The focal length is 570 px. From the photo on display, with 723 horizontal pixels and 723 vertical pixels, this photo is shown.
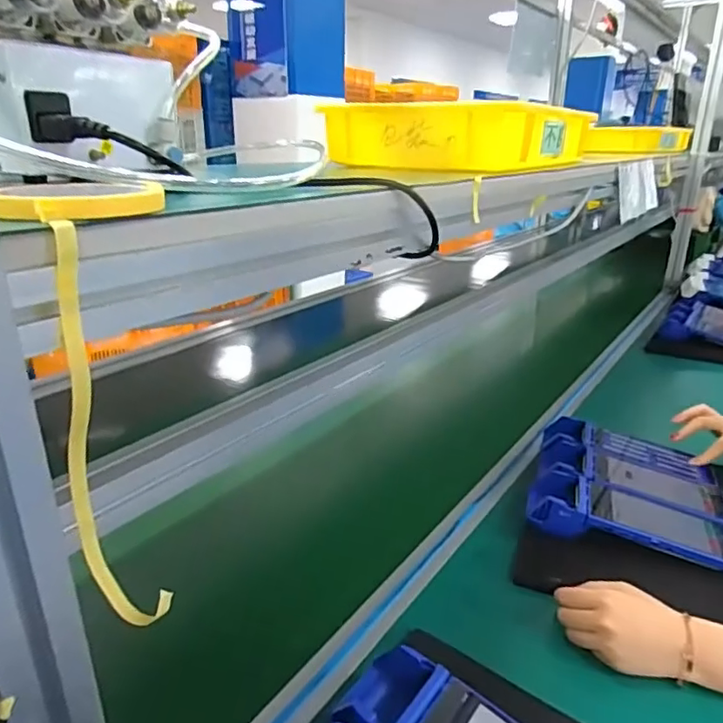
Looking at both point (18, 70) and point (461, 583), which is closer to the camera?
point (18, 70)

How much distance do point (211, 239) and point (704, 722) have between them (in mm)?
550

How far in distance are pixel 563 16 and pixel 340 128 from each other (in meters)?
1.206

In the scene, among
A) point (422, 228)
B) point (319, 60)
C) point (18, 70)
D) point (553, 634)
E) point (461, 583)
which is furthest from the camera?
point (319, 60)

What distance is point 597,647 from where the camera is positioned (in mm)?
526

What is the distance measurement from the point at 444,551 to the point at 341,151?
52.3 centimetres

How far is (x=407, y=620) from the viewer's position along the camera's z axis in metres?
0.584

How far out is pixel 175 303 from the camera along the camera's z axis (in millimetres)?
358

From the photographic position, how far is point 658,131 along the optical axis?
168.8 cm

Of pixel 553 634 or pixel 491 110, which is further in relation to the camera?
pixel 491 110

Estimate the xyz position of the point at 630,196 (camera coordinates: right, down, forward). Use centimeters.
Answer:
(52.0, -32.0, 110.7)

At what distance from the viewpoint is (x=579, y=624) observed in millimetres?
534

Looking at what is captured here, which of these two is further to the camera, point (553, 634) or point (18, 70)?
point (553, 634)

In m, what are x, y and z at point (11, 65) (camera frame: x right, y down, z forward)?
(-0.219, -0.185, 0.357)

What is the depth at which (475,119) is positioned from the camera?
0.651 m

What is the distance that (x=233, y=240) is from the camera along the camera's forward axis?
0.391 m

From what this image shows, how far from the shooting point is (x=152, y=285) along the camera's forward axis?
1.108 feet

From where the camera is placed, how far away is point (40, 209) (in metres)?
0.261

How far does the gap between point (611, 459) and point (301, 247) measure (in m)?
0.555

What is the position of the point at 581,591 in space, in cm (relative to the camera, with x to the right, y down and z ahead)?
(20.9, 21.9, 54.3)

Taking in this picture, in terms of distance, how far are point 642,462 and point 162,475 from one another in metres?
0.633

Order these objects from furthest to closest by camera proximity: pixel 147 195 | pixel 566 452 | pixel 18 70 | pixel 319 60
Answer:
pixel 319 60 > pixel 566 452 > pixel 18 70 > pixel 147 195

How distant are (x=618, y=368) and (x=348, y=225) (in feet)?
3.407
